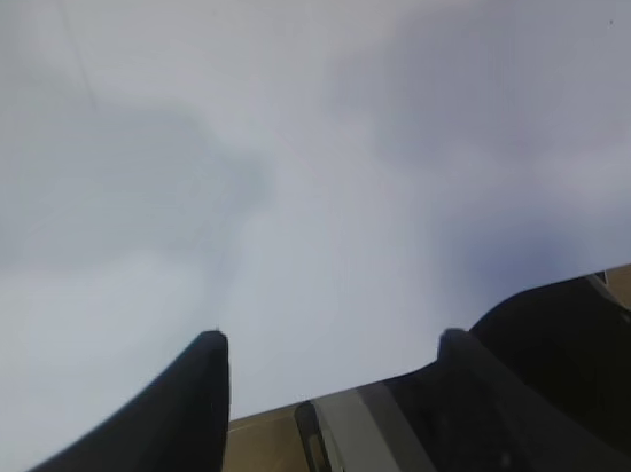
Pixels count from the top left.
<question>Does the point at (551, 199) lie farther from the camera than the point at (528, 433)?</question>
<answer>yes</answer>
